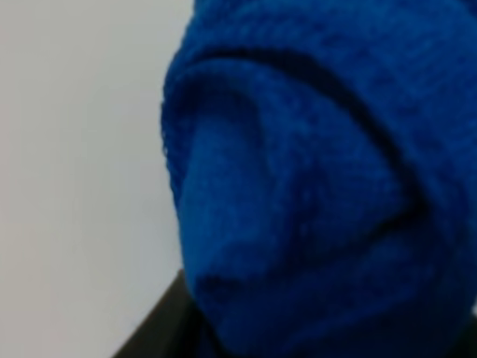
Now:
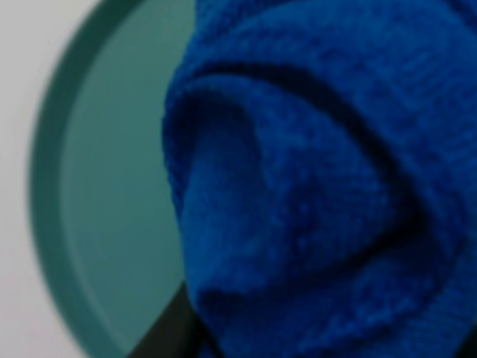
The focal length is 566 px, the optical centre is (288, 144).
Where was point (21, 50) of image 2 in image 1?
out of view
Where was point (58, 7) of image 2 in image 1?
out of view
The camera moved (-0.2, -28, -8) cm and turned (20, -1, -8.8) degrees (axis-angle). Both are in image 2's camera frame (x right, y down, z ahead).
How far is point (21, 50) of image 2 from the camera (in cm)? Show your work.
Same point in image 1: out of view, so can't triangulate
Estimated depth ≈ 31.8 cm
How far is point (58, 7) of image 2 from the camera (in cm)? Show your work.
Same point in image 1: out of view, so can't triangulate
Estimated depth ≈ 31.7 cm
